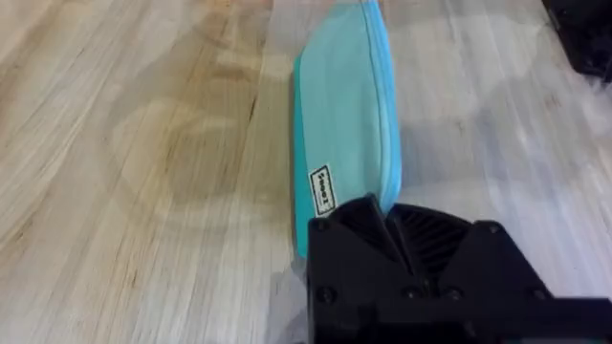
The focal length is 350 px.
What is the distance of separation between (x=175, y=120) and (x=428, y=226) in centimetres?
24.6

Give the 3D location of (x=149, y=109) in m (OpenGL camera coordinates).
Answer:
(-0.138, 0.060, -0.313)

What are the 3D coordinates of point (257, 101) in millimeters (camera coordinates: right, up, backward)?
(-44, 71, -335)

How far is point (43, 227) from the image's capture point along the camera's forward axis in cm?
25.0

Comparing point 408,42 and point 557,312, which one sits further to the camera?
point 408,42

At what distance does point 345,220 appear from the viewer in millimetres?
150

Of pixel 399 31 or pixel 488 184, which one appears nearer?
pixel 488 184

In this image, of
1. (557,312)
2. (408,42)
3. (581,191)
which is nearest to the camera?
(557,312)

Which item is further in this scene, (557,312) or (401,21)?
(401,21)

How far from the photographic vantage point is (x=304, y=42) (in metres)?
0.39

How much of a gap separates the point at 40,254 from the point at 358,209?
0.743 ft

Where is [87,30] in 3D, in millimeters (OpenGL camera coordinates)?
(-217, 147, -351)

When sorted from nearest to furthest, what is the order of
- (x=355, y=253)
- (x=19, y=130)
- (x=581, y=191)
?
(x=355, y=253)
(x=19, y=130)
(x=581, y=191)

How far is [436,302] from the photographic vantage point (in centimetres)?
9.3

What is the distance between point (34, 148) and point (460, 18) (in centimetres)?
48.5

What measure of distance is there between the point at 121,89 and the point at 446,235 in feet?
1.01

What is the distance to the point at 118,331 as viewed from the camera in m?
0.23

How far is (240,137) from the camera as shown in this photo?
1.023 ft

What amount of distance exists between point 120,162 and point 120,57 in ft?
0.40

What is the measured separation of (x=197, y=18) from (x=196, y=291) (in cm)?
29.1

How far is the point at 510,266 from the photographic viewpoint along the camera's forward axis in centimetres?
11.1

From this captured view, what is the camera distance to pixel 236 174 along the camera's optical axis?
11.52 inches

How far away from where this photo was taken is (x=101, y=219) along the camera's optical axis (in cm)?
25.9
